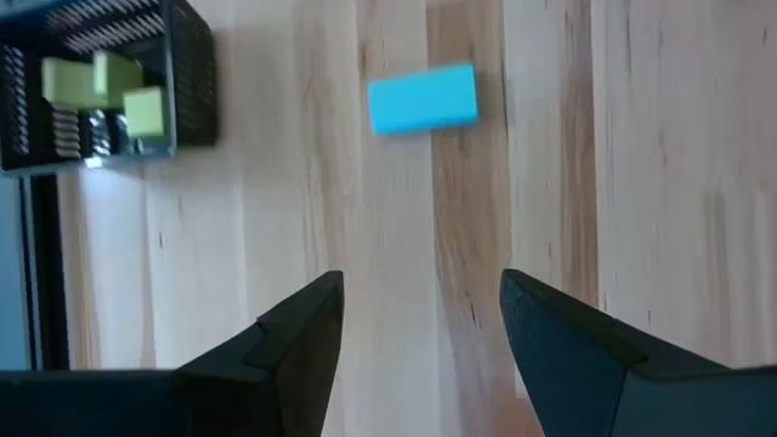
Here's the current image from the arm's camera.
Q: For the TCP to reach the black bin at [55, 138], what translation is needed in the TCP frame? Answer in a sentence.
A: You'd move 26.4 centimeters to the left, 1.4 centimeters up and 19.9 centimeters forward.
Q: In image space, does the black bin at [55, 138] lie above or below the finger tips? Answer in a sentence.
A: In the picture, the black bin at [55, 138] is above the finger tips.
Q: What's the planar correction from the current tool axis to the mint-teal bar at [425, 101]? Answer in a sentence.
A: In the end effector's frame, pointing the fingers straight at the mint-teal bar at [425, 101] calls for a shift of 0.8 centimeters to the right and 4.4 centimeters up.
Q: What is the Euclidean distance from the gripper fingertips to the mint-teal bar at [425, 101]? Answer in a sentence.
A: It's 13.9 centimeters.
